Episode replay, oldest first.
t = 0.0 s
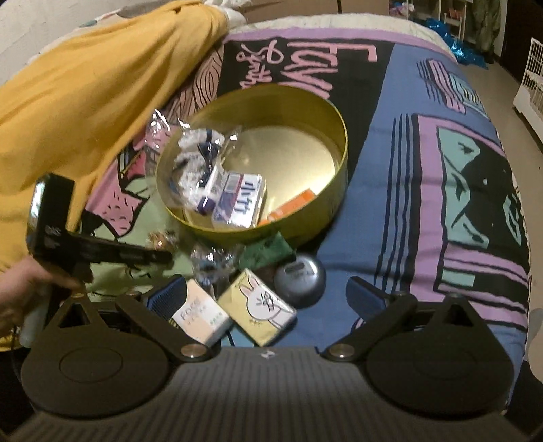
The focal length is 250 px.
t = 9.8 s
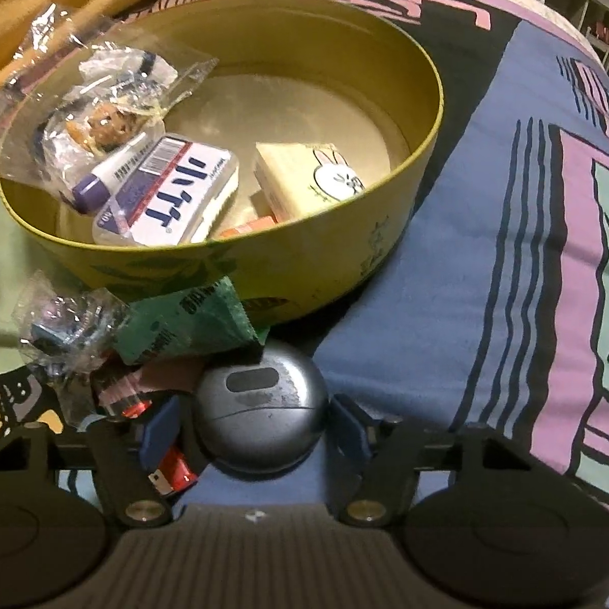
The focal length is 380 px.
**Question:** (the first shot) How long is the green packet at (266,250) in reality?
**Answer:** 6 cm.

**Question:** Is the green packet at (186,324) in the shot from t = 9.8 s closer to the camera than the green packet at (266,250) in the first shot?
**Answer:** Yep.

